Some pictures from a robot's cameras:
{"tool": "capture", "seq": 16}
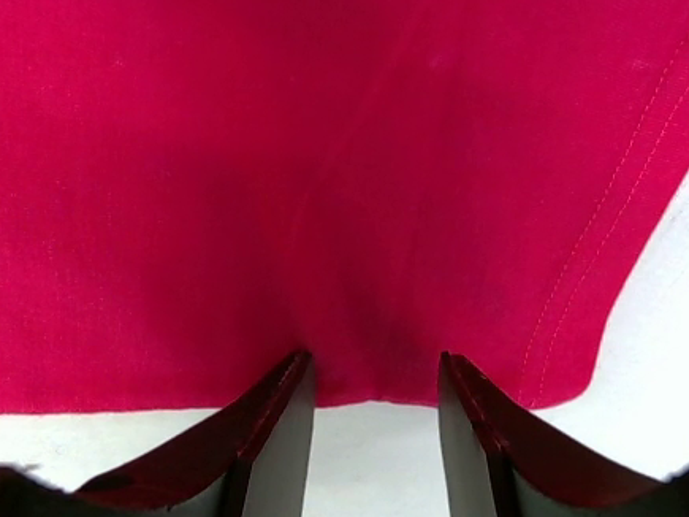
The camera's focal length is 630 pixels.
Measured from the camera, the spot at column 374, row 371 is 15.8cm away.
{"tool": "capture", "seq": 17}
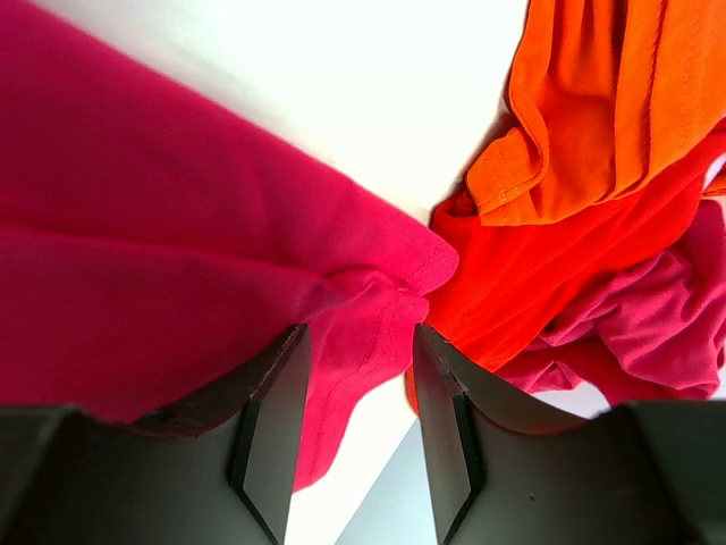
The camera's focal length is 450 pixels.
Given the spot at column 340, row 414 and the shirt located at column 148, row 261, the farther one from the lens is the spot at column 340, row 414.
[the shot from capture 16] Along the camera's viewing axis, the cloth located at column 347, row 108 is 12.0cm out.
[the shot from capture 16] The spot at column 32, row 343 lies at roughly 12.7cm from the camera.
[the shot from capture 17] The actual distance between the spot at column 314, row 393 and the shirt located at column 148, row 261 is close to 10.5cm.
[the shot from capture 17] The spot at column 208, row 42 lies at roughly 9.4cm from the camera.
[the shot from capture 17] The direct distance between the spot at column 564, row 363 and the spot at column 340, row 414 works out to 22.6cm.
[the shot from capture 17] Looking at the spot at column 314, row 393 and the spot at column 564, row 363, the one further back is the spot at column 564, row 363.
